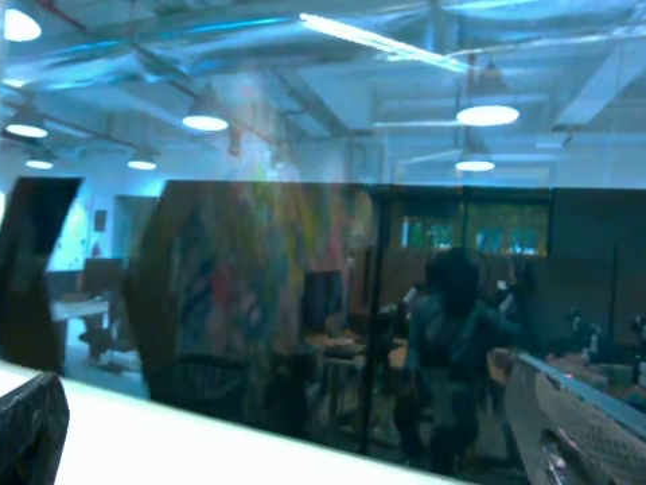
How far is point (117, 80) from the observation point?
0.96m

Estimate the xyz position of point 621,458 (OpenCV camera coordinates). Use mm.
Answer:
(45, 33, 71)

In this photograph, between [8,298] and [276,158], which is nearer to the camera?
[276,158]

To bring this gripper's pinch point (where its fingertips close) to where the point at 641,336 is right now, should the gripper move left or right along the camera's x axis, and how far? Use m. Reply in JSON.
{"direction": "right", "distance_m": 0.429}

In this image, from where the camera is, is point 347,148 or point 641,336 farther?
point 347,148

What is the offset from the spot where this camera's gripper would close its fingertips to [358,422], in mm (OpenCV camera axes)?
(68, 267, 647)

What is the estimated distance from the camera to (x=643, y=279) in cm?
63.3

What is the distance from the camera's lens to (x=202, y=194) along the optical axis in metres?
0.89

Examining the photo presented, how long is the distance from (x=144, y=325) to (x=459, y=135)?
2.348ft

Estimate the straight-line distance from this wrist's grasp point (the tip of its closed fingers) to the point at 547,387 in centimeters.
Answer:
5.3

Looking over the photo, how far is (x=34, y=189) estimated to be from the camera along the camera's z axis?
3.257 ft

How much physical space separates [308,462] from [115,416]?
419mm

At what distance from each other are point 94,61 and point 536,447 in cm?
116.2

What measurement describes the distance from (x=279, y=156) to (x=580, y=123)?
1.636 ft

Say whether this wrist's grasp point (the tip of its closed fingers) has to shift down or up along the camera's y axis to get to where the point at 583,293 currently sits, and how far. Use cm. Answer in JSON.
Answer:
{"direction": "down", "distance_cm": 3.7}

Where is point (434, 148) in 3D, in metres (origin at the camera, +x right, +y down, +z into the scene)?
(0.186, -0.159, 0.764)

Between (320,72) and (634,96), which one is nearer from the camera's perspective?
(634,96)

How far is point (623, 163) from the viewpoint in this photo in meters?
0.67

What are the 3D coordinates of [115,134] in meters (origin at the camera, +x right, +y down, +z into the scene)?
(-0.478, -0.249, 0.955)

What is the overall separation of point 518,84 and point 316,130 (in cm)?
34.5

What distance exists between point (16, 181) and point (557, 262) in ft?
3.82

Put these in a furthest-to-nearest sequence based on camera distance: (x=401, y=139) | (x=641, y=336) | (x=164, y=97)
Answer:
(x=164, y=97), (x=401, y=139), (x=641, y=336)

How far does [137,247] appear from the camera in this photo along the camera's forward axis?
0.92m

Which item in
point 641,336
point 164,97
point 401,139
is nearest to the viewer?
point 641,336

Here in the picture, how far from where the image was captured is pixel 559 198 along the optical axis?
0.69m

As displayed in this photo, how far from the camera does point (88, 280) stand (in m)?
0.94

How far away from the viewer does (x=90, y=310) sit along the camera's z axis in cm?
93.1
